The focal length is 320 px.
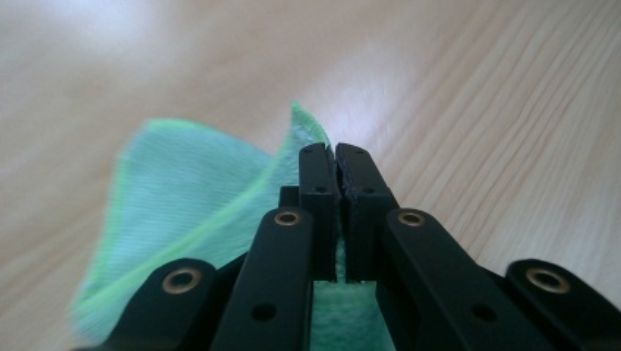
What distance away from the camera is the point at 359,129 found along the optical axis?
0.590ft

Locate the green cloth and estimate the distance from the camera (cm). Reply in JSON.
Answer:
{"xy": [191, 190], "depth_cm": 16.5}

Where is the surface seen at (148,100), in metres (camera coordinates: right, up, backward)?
(-0.096, 0.045, -0.188)

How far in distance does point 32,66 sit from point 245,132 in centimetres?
14.5

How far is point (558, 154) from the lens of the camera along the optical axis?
0.17 metres

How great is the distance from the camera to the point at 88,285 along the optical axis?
0.15m

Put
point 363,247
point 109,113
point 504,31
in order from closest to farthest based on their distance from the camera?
point 363,247
point 109,113
point 504,31

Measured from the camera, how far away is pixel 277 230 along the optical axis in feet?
0.24

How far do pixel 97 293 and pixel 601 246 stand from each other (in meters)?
0.24

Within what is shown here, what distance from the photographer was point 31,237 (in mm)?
159

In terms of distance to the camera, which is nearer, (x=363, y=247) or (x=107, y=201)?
(x=363, y=247)

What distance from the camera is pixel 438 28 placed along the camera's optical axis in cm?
20.7

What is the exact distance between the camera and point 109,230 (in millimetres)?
160

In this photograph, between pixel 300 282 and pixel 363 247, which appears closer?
pixel 300 282

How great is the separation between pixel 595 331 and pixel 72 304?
0.610 feet

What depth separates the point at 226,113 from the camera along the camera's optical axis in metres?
0.18

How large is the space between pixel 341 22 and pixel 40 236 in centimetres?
21.1

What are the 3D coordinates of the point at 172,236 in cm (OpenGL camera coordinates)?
(-6.8, -3.0, -15.7)
